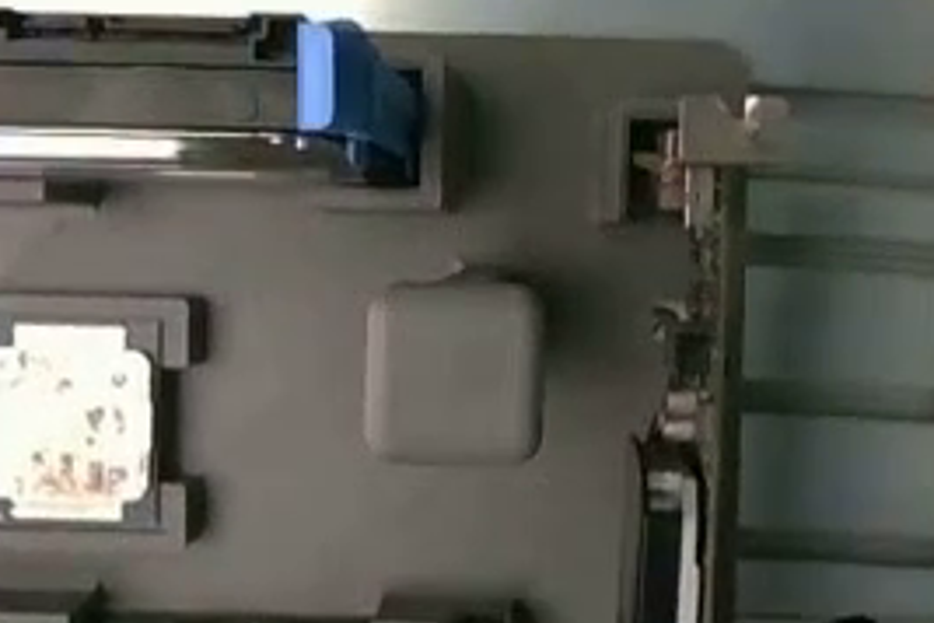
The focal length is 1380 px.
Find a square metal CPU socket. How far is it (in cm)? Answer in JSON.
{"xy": [75, 365], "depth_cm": 34.9}
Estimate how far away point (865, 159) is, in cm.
37.1
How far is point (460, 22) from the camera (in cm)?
36.9
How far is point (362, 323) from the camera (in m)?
0.364
